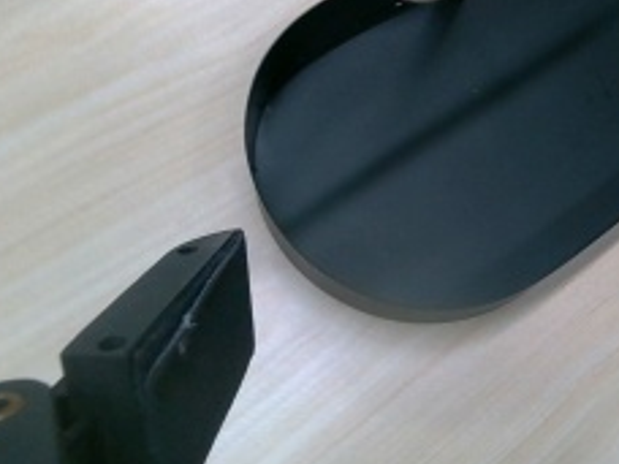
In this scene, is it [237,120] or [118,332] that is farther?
[237,120]

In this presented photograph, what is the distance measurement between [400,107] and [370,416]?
0.139m

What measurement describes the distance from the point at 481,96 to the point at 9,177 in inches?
8.26

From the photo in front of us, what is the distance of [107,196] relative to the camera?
0.264 meters

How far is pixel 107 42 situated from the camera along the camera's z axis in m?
0.290

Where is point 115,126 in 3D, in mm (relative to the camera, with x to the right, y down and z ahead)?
(-83, -46, 275)

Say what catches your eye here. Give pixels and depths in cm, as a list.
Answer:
- black oval metal tray (514, 128): 26.8 cm

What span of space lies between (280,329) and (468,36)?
0.170 metres

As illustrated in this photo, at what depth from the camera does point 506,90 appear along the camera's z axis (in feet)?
0.902

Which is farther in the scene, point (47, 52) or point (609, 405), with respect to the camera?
point (47, 52)

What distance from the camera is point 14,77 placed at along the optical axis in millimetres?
284

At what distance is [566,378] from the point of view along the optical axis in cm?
23.0

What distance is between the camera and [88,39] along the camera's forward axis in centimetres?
29.0

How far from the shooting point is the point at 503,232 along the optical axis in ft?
0.827

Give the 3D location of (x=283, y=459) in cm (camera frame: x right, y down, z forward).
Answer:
(-0.9, 8.5, 22.5)

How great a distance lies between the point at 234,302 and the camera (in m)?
0.093

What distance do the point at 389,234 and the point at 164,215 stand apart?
9.5cm

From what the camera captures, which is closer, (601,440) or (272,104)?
(601,440)
